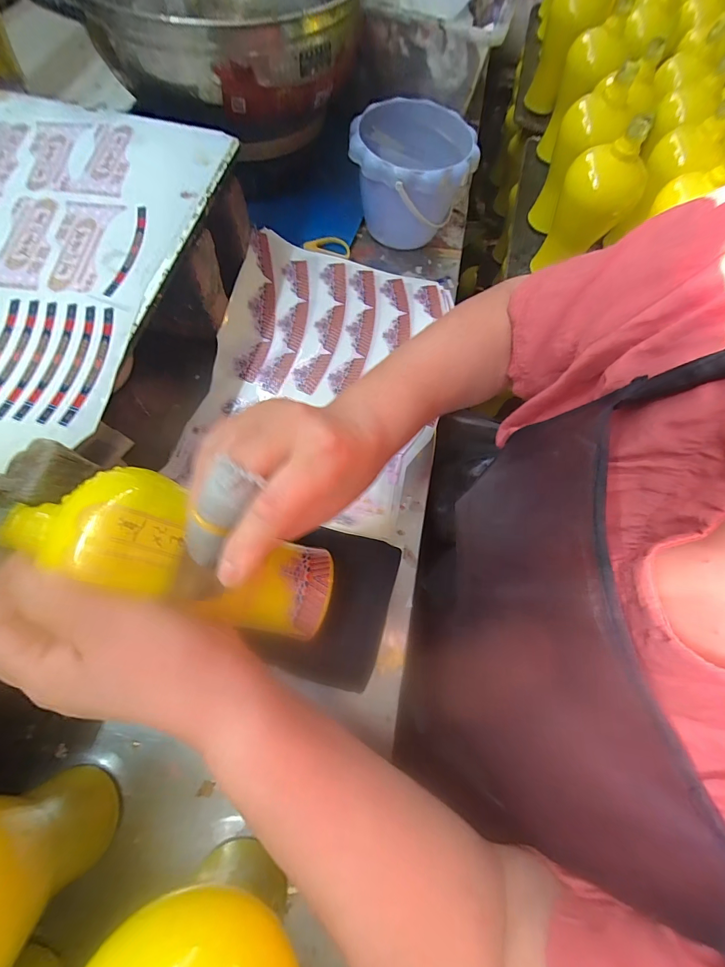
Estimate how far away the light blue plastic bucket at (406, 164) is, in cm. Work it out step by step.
Opposite edges: (411, 98), (411, 251)
True size ≈ 20.2 cm
Size in pixels = 251 − 98 = 153 px
Focal length ≈ 370 px
Distance = focal length × true size ÷ size in pixels = 370 × 20.2 ÷ 153 = 48.8 cm
